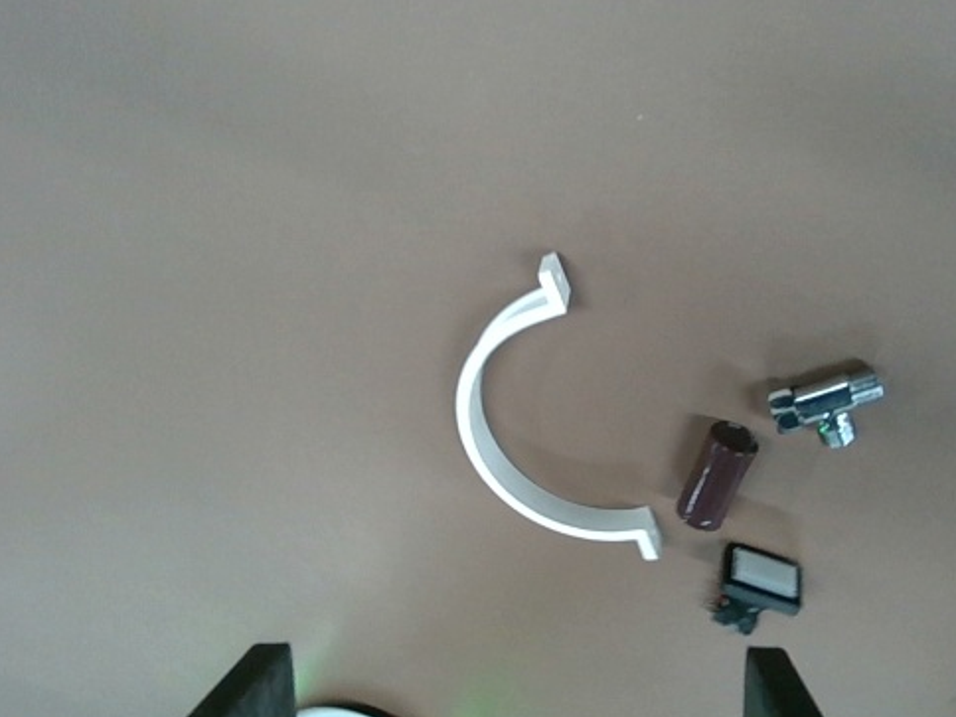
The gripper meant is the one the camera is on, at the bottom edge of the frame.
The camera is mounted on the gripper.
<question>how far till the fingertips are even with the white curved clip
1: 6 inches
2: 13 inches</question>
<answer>2: 13 inches</answer>
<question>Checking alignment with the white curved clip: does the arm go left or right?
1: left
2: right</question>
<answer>2: right</answer>
